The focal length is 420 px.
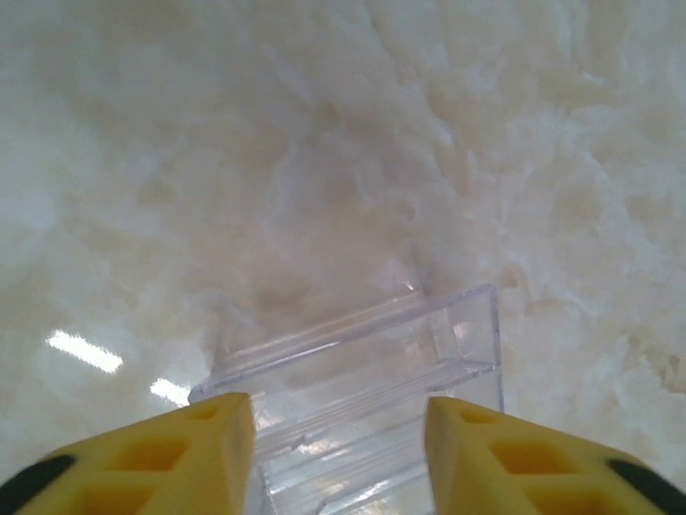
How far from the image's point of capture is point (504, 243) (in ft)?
0.693

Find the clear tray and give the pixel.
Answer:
(364, 354)

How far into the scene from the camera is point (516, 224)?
0.211 m

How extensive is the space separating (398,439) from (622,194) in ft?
0.578

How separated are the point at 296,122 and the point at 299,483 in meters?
0.168

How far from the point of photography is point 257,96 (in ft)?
0.564

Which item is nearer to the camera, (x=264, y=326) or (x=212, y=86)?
(x=212, y=86)

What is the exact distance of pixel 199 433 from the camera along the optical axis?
0.072 meters

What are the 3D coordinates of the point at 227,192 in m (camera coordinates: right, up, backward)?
(-0.045, 0.028, -0.175)

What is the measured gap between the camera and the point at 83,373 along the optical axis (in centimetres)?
17.2

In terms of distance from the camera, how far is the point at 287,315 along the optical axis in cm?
19.0

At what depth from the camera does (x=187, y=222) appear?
0.173 m

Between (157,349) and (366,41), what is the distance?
15.8 centimetres

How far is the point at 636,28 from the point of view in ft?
0.689

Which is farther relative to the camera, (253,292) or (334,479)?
(334,479)

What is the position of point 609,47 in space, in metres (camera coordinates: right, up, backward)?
(0.137, 0.107, -0.208)

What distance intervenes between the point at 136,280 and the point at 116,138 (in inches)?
2.21

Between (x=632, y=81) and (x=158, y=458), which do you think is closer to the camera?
(x=158, y=458)
